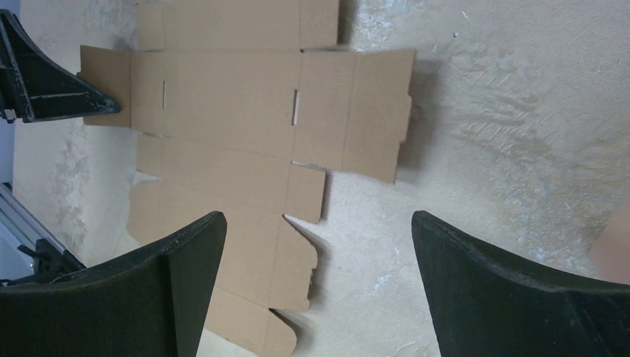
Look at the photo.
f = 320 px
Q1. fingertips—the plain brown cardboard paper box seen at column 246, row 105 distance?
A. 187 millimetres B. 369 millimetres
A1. A

